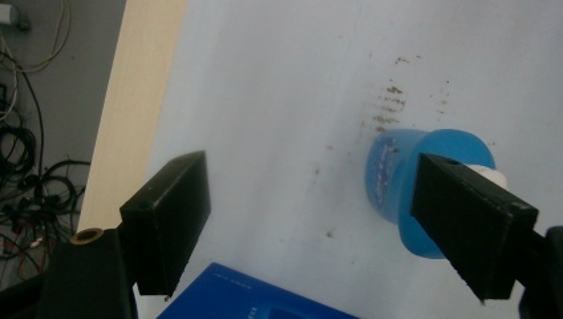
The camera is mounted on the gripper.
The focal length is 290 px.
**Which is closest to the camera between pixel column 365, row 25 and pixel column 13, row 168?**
pixel column 365, row 25

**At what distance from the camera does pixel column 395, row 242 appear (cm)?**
32.8

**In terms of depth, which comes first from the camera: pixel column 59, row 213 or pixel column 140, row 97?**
pixel column 140, row 97

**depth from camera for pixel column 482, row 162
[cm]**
16.6

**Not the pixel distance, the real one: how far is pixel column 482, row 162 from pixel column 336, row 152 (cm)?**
17.3

